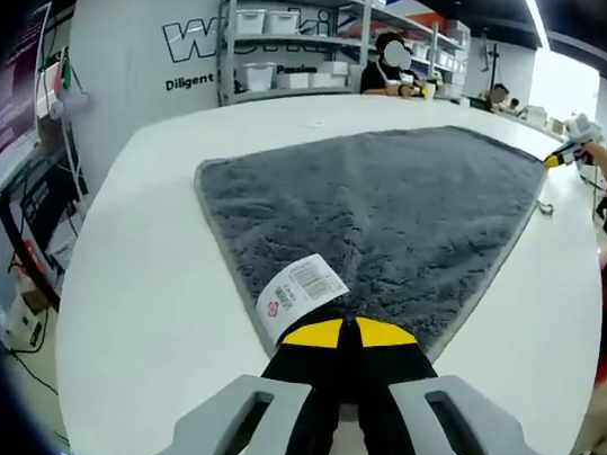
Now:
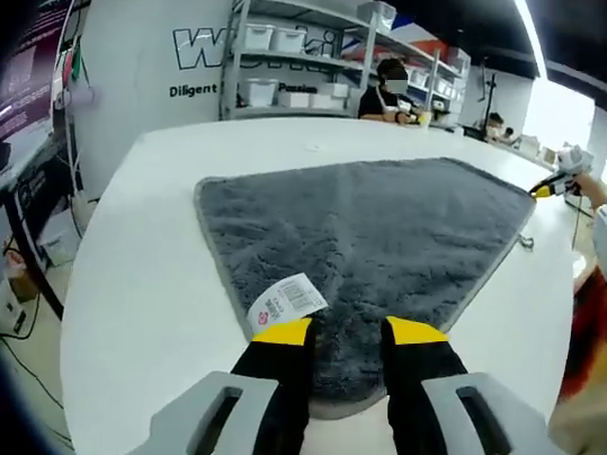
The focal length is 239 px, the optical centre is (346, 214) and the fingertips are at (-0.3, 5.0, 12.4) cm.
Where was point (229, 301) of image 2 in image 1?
[235, 289]
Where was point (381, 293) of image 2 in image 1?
[400, 269]
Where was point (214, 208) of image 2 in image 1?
[216, 191]
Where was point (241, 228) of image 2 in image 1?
[245, 208]
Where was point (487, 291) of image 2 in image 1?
[513, 258]
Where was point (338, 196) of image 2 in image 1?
[346, 168]
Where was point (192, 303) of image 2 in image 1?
[196, 295]
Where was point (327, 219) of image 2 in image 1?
[338, 191]
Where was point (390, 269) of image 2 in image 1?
[410, 240]
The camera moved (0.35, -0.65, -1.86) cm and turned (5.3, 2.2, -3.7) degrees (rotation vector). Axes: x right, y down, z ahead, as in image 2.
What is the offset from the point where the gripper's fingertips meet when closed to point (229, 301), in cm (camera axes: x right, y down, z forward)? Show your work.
In image 1: (235, 289)
Lens distortion: too large to triangulate
Estimated depth ~ 15.3 cm
Right of the camera ~ -8.7 cm
Down from the camera ~ 6.4 cm
Offset = (right, down, depth) - fingertips = (-8.7, 6.4, 15.3) - (-0.3, 5.0, 12.4) = (-8.4, 1.4, 2.9) cm
Between the fingers? no
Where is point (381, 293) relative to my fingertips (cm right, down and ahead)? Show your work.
In image 1: (400, 269)
Lens distortion: small
With the camera's turn undone = (400, 269) rotated by (-5.3, -2.2, 3.7) degrees = (387, 295)
Shift in x = 387 - 381 = 6 px, too small to triangulate
Estimated depth ~ 18.5 cm
Right of the camera ~ 2.8 cm
Down from the camera ~ 6.4 cm
Offset = (right, down, depth) - fingertips = (2.8, 6.4, 18.5) - (-0.3, 5.0, 12.4) = (3.1, 1.4, 6.1) cm
Between the fingers? no
